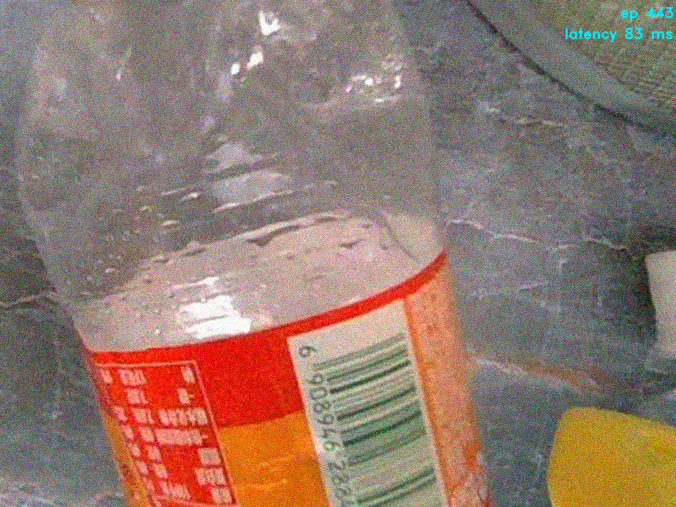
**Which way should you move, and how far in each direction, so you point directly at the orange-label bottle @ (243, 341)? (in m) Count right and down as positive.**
-0.001, -0.013

